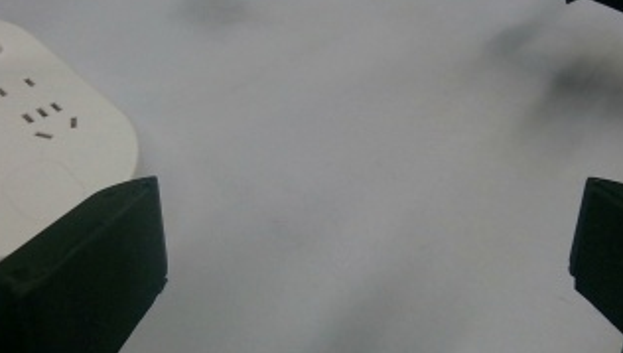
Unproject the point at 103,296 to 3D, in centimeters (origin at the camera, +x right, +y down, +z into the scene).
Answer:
(-3.3, 1.9, 7.0)

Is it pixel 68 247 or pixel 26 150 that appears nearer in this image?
pixel 68 247

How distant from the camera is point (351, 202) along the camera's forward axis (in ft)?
0.773

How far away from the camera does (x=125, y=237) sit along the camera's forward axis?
0.075 meters

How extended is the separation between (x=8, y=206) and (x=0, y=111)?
58 mm

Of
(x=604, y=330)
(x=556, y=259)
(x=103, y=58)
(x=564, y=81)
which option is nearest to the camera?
(x=604, y=330)

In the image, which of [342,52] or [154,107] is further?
[342,52]

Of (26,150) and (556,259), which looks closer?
(26,150)

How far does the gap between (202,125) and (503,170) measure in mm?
192

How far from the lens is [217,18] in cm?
33.7

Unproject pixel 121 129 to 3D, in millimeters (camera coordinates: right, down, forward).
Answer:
(-89, -22, 203)

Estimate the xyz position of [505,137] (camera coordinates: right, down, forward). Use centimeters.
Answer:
(13.7, -2.8, 29.6)

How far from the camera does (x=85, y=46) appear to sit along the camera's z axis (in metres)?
0.289

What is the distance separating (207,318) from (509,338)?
0.137 meters

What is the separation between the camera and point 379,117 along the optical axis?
0.288m

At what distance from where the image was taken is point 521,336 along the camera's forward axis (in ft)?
0.650

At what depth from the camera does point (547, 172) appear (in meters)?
0.278

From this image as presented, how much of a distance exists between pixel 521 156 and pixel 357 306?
16.6 cm

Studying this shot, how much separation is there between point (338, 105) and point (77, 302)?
0.785 ft

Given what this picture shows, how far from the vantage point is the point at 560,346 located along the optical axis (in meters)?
0.198

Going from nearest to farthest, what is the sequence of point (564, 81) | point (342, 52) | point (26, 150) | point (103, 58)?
1. point (26, 150)
2. point (103, 58)
3. point (342, 52)
4. point (564, 81)

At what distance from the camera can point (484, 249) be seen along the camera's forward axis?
22.8 cm

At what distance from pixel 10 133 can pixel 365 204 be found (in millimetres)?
172
